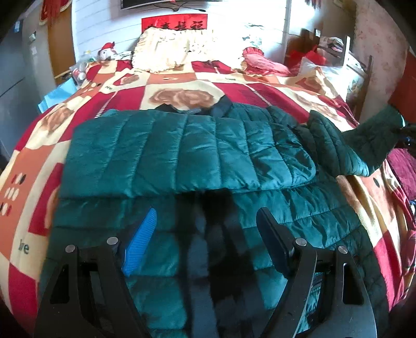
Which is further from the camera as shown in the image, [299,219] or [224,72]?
[224,72]

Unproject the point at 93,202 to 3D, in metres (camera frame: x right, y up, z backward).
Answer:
(-0.139, -0.040, -0.161)

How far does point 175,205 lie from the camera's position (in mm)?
165

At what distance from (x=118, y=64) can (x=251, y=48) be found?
36.43 inches

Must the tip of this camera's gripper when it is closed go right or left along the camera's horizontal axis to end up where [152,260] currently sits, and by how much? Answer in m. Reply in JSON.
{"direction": "left", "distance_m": 0.049}

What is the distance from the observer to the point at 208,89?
18.86 inches

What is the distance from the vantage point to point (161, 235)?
0.14 m

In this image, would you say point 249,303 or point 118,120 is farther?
point 118,120

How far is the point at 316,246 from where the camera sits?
0.436 feet

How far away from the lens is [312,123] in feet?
0.87

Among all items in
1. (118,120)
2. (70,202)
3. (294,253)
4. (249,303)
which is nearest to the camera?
(294,253)

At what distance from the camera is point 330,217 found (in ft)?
0.52

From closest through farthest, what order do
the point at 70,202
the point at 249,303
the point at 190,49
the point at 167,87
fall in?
the point at 249,303 → the point at 70,202 → the point at 167,87 → the point at 190,49

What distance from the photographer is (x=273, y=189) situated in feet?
0.60

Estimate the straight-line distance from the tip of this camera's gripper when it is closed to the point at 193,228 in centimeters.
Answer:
3.1

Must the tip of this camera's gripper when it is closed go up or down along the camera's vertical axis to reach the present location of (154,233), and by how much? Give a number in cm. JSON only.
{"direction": "down", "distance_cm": 2.7}

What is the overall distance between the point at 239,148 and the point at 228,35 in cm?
113.9

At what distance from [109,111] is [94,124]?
0.226 ft

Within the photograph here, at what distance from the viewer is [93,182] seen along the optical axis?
0.17 metres

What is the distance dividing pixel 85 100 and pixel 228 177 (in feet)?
2.13

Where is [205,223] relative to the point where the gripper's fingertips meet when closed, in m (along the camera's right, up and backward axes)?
(0.000, -0.018, -0.026)

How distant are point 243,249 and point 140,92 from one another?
55.0cm

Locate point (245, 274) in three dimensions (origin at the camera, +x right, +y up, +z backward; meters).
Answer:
(0.036, -0.094, -0.120)

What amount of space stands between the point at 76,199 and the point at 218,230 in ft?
0.61

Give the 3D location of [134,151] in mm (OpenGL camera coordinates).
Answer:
(-92, 24, -192)

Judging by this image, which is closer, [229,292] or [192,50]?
[229,292]

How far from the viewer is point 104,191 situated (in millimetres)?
161
